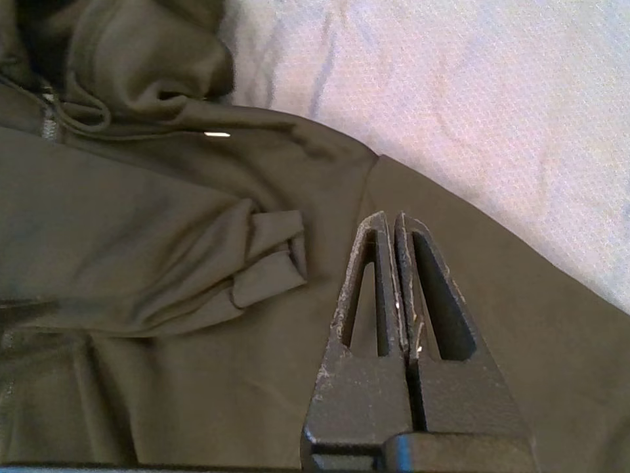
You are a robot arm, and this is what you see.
Query: Find the distance between pixel (66, 192) and pixel (119, 69).
a) 17 cm
b) 11 cm
c) 7 cm
d) 27 cm
Result: b) 11 cm
Query: camera to pixel (75, 442) distance pls
a) 22 cm
b) 78 cm
c) 34 cm
d) 51 cm
Result: c) 34 cm
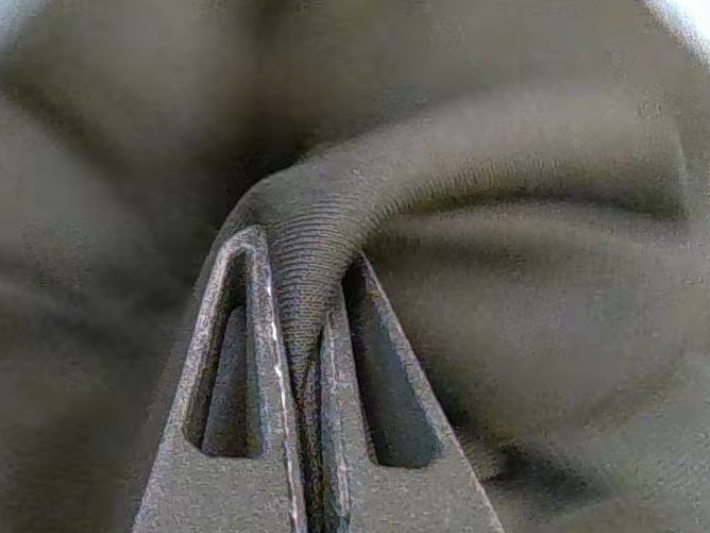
Query: Find the distance between pixel (153, 138) and pixel (18, 202).
a) 6 cm
b) 4 cm
Result: b) 4 cm
Query: camera to pixel (18, 202) distance pls
a) 17 cm
b) 9 cm
c) 5 cm
d) 2 cm
Result: a) 17 cm
